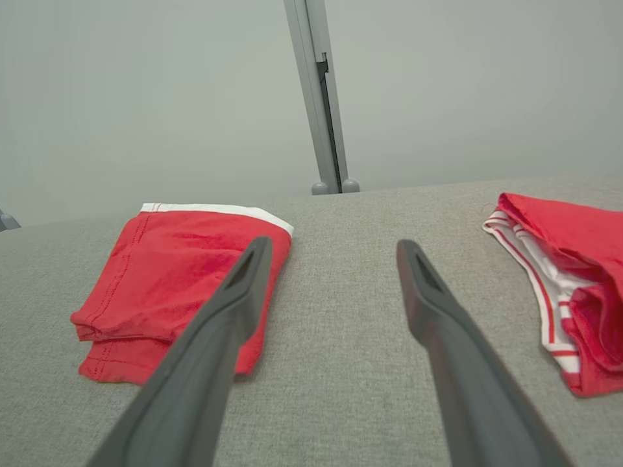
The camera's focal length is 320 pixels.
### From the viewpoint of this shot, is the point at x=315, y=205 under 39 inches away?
Yes

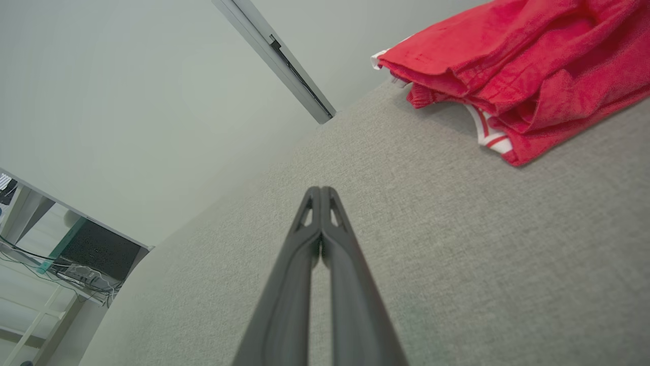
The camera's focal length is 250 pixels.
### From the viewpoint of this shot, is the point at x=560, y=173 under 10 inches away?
Yes

